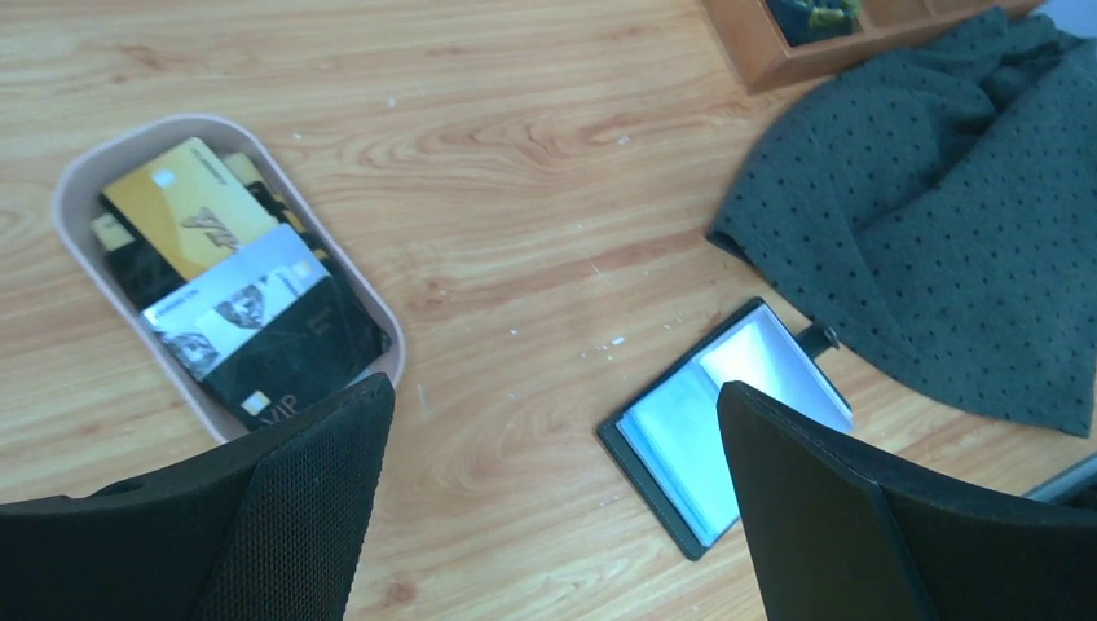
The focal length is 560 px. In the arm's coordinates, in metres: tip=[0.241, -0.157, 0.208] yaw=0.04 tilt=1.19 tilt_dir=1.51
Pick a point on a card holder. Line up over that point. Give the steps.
Card holder: at (131, 149)
Going straight down, the gripper lands at: (473, 441)
Gap right in the picture ≈ -0.198 m
Gap up in the picture ≈ 0.142 m
Picture right, in the arm's axes = (cos(yaw), sin(yaw)) = (cos(0.04), sin(0.04)) = (0.999, 0.040)
Picture up, in the arm's axes = (-sin(yaw), cos(yaw)) = (-0.040, 0.999)
Move = gap right · picture right + gap up · picture up = -0.198 · (0.999, 0.040) + 0.142 · (-0.040, 0.999) = (-0.203, 0.134) m
New position = tip + move = (0.241, -0.157) + (-0.203, 0.134) = (0.038, -0.023) m
Length of the move = √((-0.203)² + 0.134²) = 0.243 m
Lined up before the move (within 0.02 m)? 0.243 ≥ 0.02, so no
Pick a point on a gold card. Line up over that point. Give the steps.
Gold card: at (180, 197)
Going straight down, the gripper lands at: (473, 441)
Gap right in the picture ≈ -0.169 m
Gap up in the picture ≈ 0.118 m
Picture right, in the arm's axes = (cos(yaw), sin(yaw)) = (cos(0.04), sin(0.04)) = (0.999, 0.040)
Picture up, in the arm's axes = (-sin(yaw), cos(yaw)) = (-0.040, 0.999)
Move = gap right · picture right + gap up · picture up = -0.169 · (0.999, 0.040) + 0.118 · (-0.040, 0.999) = (-0.174, 0.111) m
New position = tip + move = (0.241, -0.157) + (-0.174, 0.111) = (0.067, -0.046) m
Length of the move = √((-0.174)² + 0.111²) = 0.206 m
Lined up before the move (within 0.02 m)? 0.206 ≥ 0.02, so no
